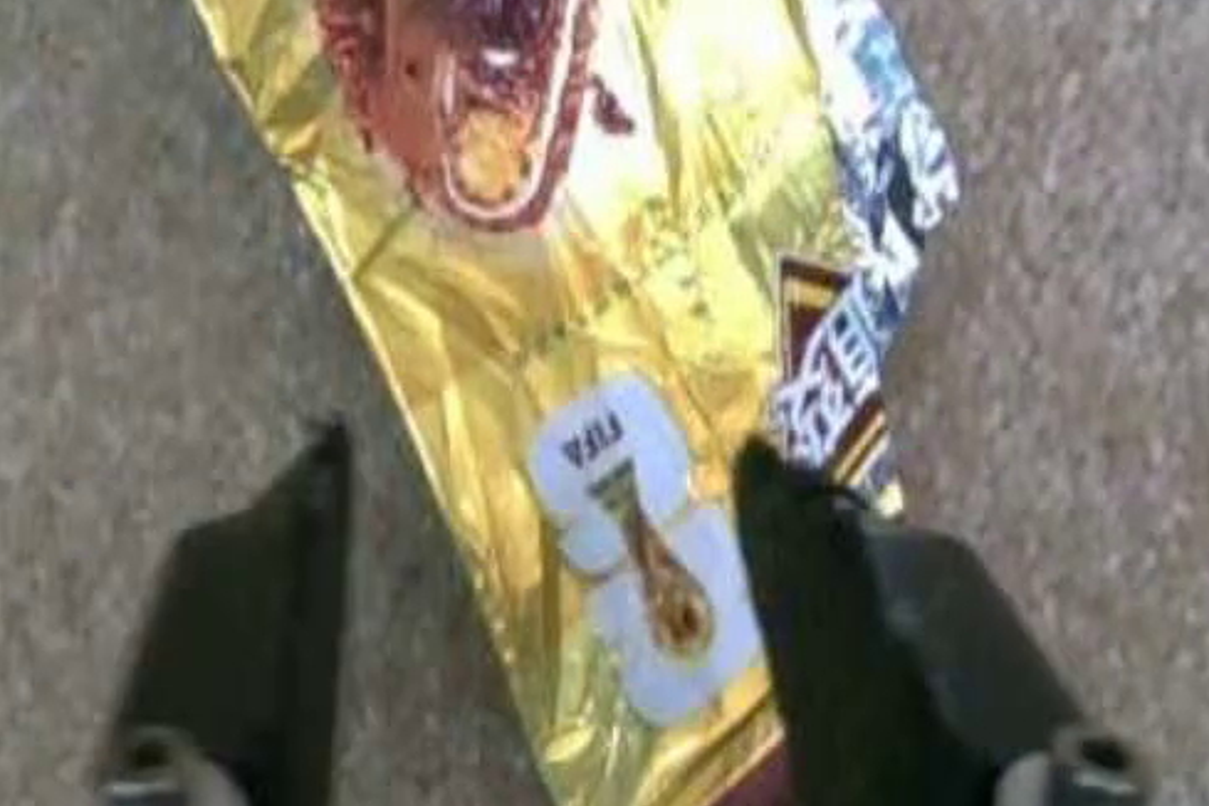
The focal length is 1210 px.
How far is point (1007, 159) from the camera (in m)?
0.16
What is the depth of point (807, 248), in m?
0.14
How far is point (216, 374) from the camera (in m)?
0.15
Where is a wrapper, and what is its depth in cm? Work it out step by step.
Location: (619, 161)
Edge pixels: (349, 299), (898, 50)
Size in the image = √((898 - 349)² + (299 - 50)²) = 603 px
True size ≈ 7.1 cm
Distance from the camera = focal length × true size / size in the image = 1210 × 7.1 / 603 = 14.2 cm
